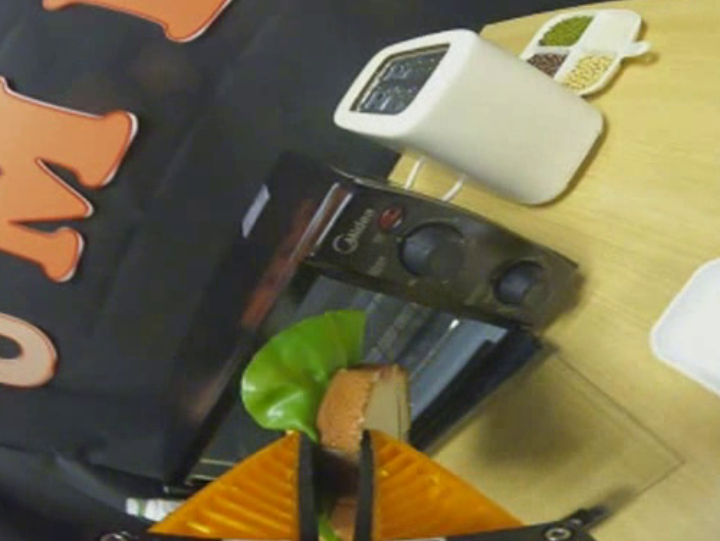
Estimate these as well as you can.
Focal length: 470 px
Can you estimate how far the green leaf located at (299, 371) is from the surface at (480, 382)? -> ~0.206 m
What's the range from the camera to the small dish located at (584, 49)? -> Depth: 0.370 m.
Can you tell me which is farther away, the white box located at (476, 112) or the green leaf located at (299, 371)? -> My answer is the white box.
